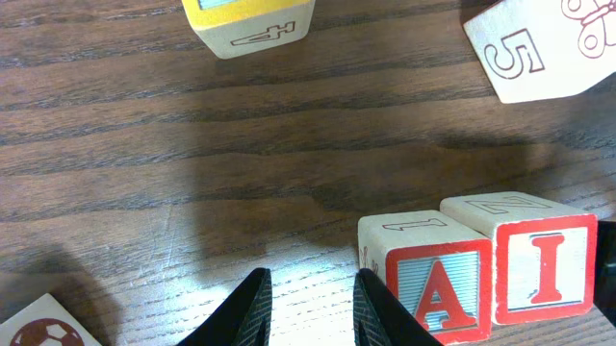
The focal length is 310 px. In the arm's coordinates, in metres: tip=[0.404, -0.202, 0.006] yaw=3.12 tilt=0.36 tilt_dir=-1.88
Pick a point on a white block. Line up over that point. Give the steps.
White block: pixel (43, 325)
Where the gripper would land: (303, 264)
Gap right in the picture ≈ -0.079 m
Gap up in the picture ≈ -0.013 m
Picture right, in the arm's axes = (cos(yaw), sin(yaw)) = (cos(3.12), sin(3.12)) = (-1.000, 0.022)
Picture up, in the arm's axes = (-sin(yaw), cos(yaw)) = (-0.022, -1.000)
Move = gap right · picture right + gap up · picture up = -0.079 · (-1.000, 0.022) + (-0.013) · (-0.022, -1.000) = (0.079, 0.011) m
Target = tip + move = (0.404, -0.202) + (0.079, 0.011) = (0.483, -0.191) m
Length of the move = √(0.079² + 0.011²) = 0.080 m
Lined up before the move (within 0.02 m)? 0.080 ≥ 0.02, so no
